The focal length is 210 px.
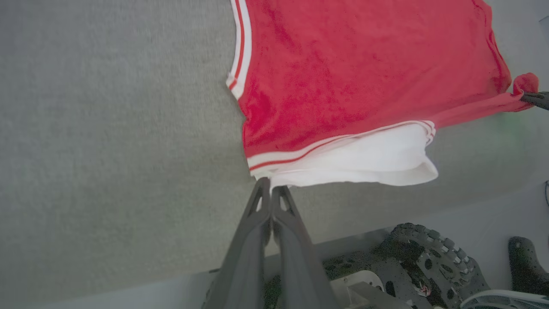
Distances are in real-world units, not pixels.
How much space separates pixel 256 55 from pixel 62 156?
199 millimetres

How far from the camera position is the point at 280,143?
0.214 m

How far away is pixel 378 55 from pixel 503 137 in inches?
10.29

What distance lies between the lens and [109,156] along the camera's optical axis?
18.1 cm

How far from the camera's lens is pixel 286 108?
0.712 feet

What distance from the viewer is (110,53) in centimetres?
18.6

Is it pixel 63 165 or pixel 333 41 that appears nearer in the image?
pixel 63 165

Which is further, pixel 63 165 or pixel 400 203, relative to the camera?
pixel 400 203

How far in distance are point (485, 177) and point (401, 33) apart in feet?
0.812

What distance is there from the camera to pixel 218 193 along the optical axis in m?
0.204

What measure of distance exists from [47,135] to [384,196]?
34.4 centimetres

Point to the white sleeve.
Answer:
[364, 159]

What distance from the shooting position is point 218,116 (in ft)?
0.668

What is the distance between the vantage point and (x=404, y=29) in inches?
10.38

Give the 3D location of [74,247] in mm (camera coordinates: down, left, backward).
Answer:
(72, 174, -174)

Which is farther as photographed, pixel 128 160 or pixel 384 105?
pixel 384 105

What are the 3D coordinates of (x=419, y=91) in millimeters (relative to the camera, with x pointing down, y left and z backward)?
(-92, -184, -259)

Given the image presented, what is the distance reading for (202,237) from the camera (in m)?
0.201
